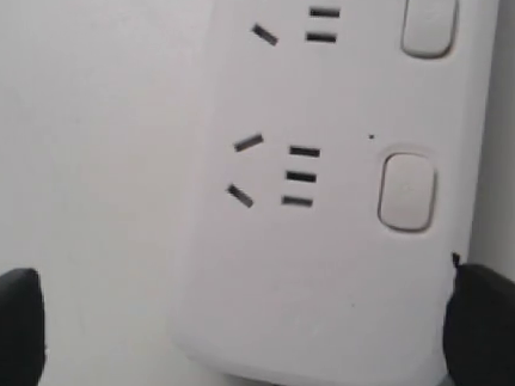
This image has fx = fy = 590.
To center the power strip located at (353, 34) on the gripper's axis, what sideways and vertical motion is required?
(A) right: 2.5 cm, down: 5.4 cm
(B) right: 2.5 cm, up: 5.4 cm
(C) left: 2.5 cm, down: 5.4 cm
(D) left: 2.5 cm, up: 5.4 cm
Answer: (B)
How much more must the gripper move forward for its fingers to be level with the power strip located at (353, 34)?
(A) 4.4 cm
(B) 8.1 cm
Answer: (A)
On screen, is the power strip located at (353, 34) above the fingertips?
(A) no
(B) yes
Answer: (B)
